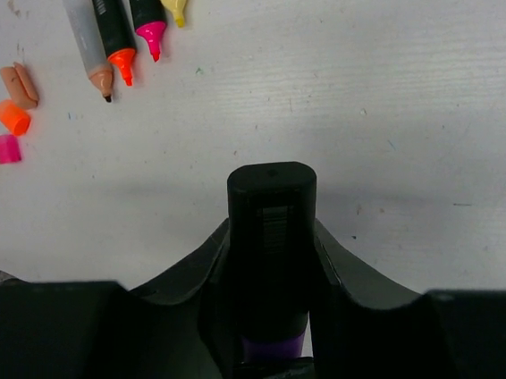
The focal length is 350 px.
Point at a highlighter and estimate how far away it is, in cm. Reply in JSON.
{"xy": [113, 26], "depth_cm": 28.2}
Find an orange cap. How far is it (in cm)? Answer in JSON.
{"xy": [10, 114], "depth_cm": 35.4}
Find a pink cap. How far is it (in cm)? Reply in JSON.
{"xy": [5, 144], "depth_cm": 37.1}
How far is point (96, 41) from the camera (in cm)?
29.8
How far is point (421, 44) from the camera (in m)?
0.208
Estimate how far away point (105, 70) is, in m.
0.299
